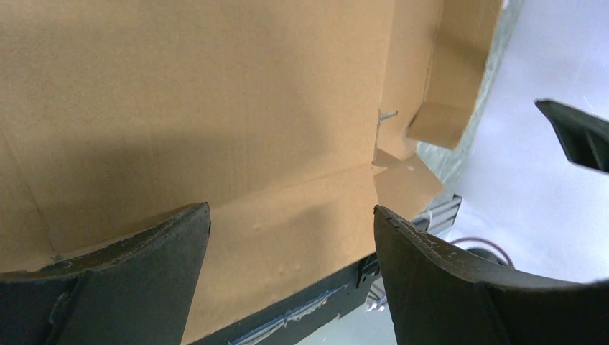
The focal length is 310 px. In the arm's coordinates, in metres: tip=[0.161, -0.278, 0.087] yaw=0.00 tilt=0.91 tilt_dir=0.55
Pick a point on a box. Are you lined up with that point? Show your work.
Box: pixel (233, 103)
Where the gripper would land if lowered straight down: (253, 190)
Gap right in the image ≈ -0.007 m
Gap up in the image ≈ 0.048 m
Image right, in the arm's axes = (cos(yaw), sin(yaw)) = (cos(0.00), sin(0.00)) = (1.000, 0.000)
Image up, in the arm's axes = (-sin(yaw), cos(yaw)) = (0.000, 1.000)
Move = gap right · image right + gap up · image up = -0.007 · (1.000, 0.000) + 0.048 · (0.000, 1.000) = (-0.007, 0.048) m
Target = tip + move = (0.161, -0.278) + (-0.007, 0.048) = (0.154, -0.230) m
Distance to move = √((-0.007)² + 0.048²) = 0.049 m
Lined up (within 0.02 m)? 0.049 ≥ 0.02, so no
